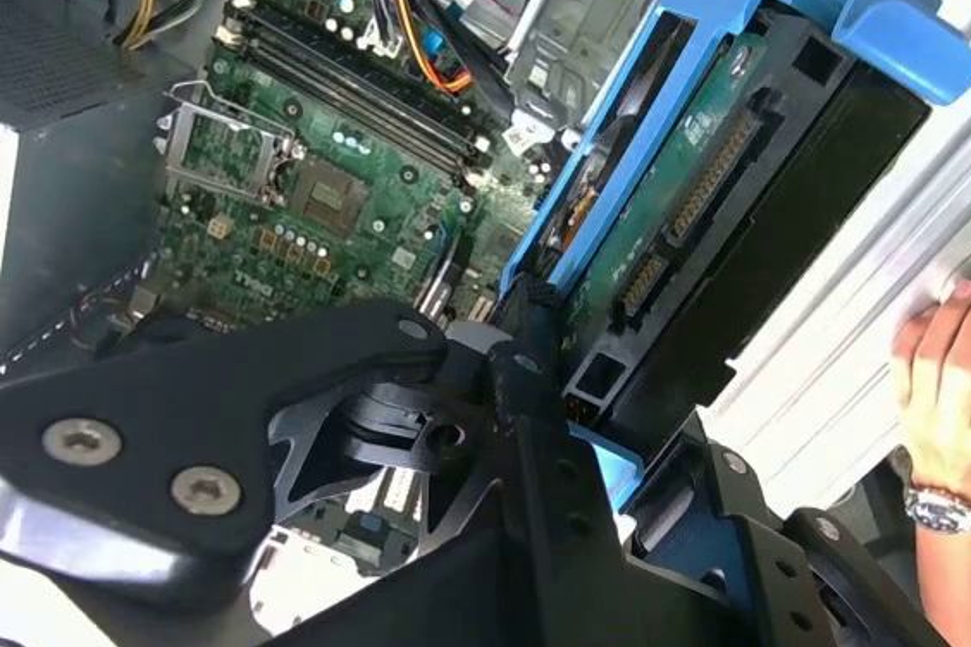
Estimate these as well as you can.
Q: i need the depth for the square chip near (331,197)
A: 42.2 centimeters
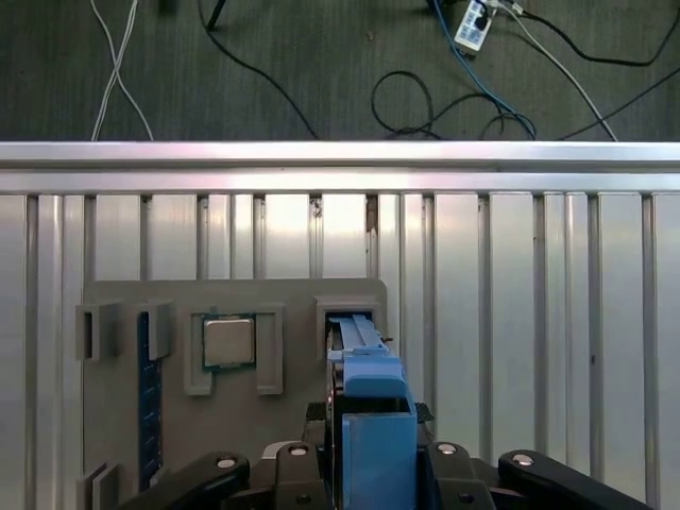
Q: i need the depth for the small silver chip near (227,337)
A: 27.8 centimeters
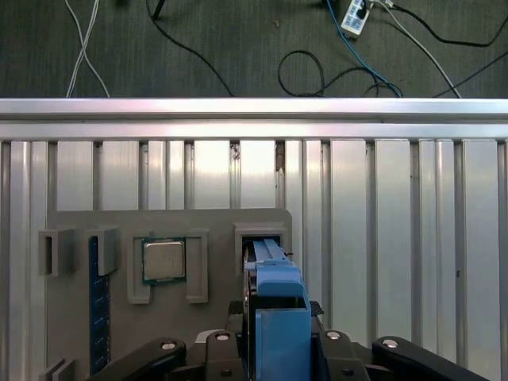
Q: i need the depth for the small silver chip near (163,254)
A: 25.6 centimeters
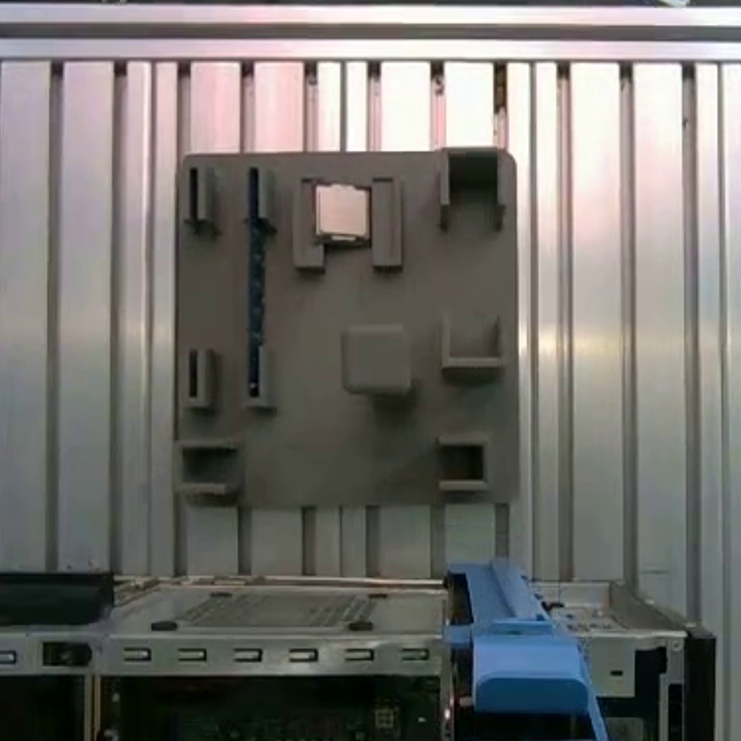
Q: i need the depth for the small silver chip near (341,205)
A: 47.1 centimeters
